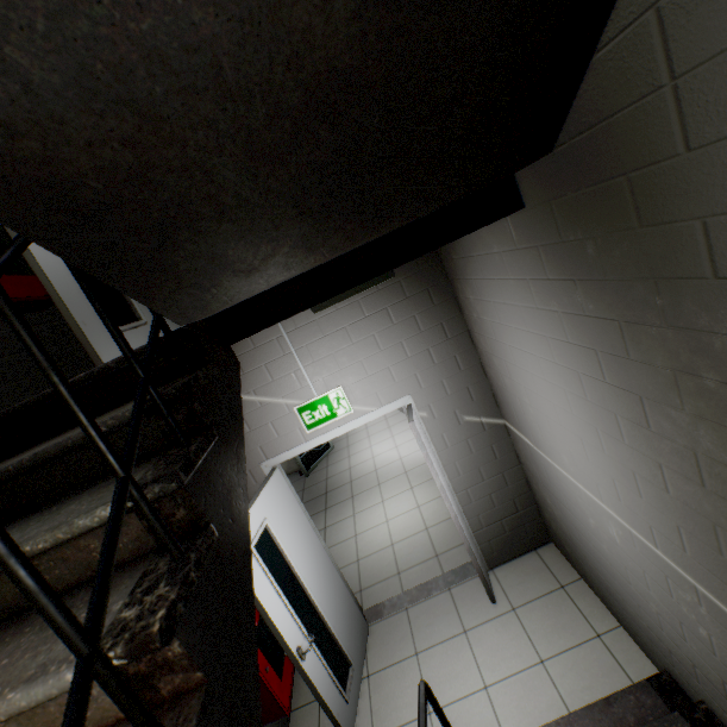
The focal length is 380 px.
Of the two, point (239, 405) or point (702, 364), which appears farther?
point (239, 405)

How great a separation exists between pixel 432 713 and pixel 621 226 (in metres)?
3.78

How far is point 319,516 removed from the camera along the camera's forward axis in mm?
6391

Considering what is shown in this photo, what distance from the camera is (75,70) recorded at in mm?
631

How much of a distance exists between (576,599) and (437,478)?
1671 millimetres

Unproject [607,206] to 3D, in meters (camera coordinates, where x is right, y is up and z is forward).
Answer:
(0.80, 0.52, 1.24)

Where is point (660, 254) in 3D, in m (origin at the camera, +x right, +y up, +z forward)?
(0.89, 0.33, 1.12)

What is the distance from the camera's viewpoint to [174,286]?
120 centimetres

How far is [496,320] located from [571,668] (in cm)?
276

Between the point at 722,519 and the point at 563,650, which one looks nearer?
the point at 722,519

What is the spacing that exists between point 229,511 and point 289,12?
1211mm

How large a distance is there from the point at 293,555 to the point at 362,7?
11.6 feet

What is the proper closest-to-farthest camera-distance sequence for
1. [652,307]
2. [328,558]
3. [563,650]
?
[652,307]
[563,650]
[328,558]

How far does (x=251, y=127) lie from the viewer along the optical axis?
84cm

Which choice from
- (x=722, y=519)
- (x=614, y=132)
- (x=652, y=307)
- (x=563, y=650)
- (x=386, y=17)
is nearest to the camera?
(x=386, y=17)

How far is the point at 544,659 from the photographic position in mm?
3082

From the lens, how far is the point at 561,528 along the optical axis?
3.48 m

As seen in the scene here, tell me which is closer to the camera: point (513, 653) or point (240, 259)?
point (240, 259)

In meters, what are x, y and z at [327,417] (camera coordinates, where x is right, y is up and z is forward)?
(-0.33, -0.49, 3.50)

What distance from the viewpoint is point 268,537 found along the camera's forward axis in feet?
10.3

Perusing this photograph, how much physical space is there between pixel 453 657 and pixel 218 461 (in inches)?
135

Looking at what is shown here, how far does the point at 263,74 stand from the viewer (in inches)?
29.5

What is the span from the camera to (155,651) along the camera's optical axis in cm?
77
